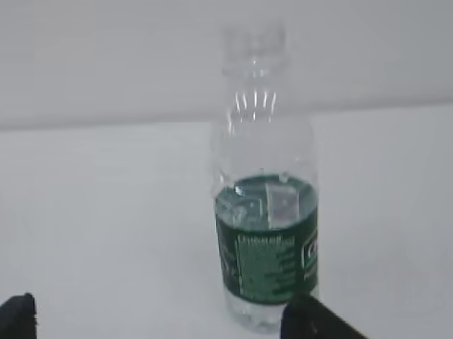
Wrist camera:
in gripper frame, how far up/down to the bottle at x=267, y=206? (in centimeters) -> Down: 3.1 centimeters.
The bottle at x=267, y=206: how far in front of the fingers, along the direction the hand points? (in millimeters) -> Around 134 millimeters.
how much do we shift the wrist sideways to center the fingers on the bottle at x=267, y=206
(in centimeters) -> Right: 6.4 centimeters.
